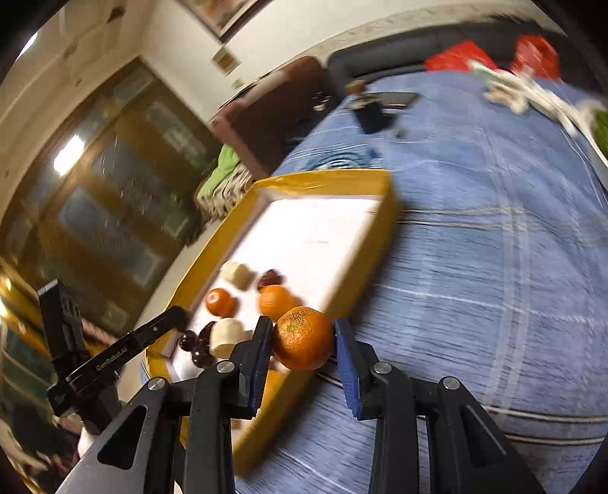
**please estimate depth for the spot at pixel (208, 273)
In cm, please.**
32.4 centimetres.

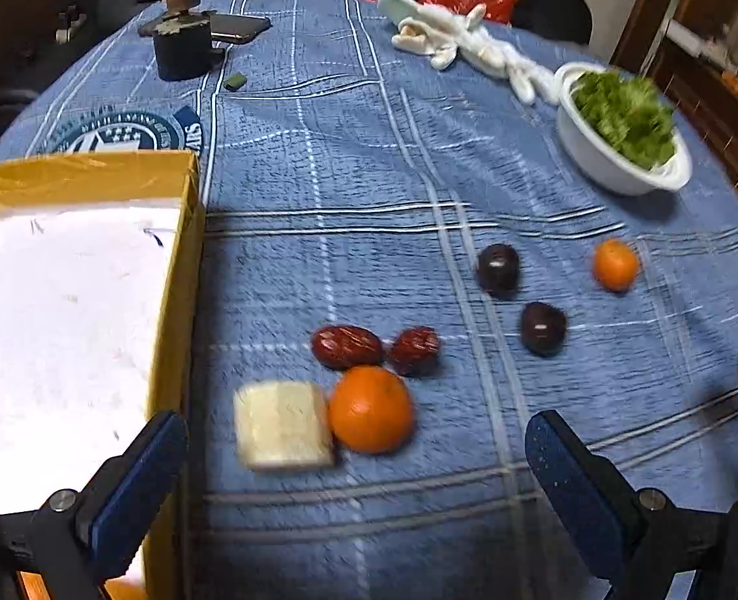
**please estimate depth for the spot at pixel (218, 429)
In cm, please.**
15.5 centimetres.

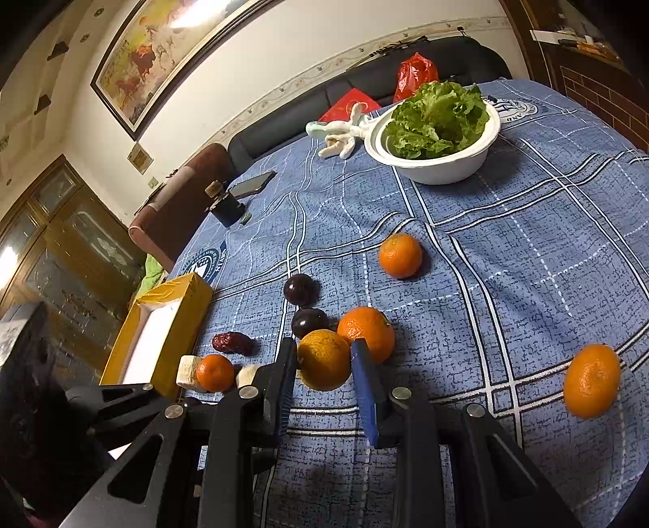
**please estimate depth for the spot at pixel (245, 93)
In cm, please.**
131.0 centimetres.

